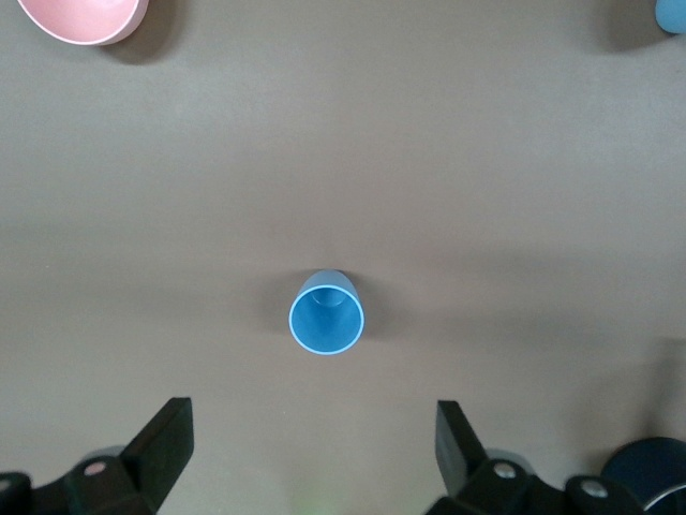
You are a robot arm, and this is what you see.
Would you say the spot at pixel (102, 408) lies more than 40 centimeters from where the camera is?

yes

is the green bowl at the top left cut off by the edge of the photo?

the bowl at the top left is pink, not green, and yes, it's cut off by the edge.

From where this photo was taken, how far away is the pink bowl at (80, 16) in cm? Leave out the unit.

45.5

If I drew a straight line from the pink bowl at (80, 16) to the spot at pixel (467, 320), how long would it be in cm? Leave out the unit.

57.9

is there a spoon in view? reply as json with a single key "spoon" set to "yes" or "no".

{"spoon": "no"}

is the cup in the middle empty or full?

the cup in the middle looks empty.

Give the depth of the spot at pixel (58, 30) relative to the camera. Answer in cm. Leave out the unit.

43.6

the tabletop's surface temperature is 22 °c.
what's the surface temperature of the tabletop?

22 °c

